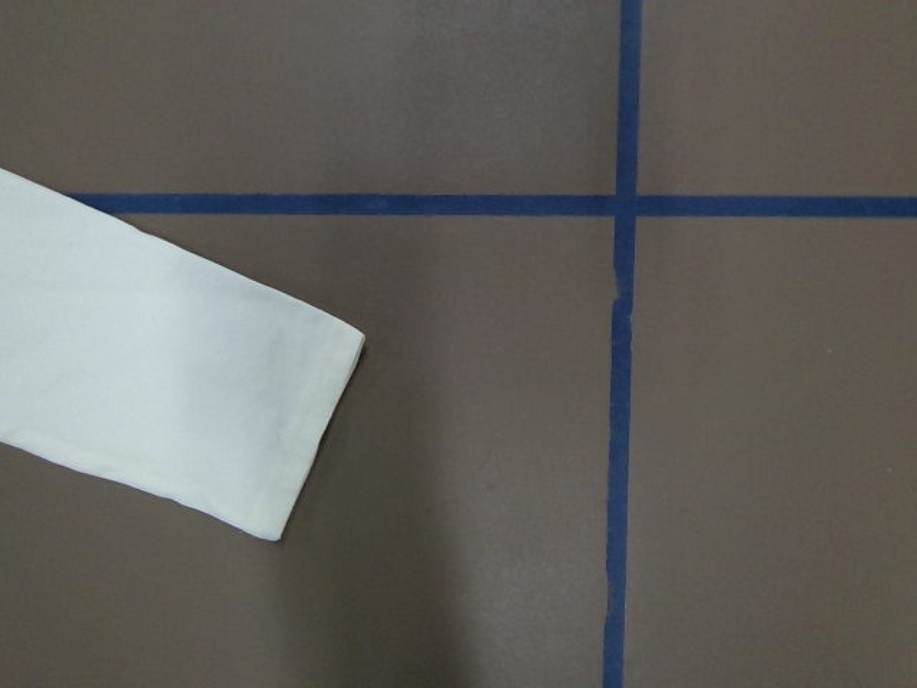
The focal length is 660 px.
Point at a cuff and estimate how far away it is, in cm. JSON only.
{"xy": [304, 456], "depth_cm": 33.2}
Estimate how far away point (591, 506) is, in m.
0.33
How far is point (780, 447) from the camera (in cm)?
32.5
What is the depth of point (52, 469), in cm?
34.4
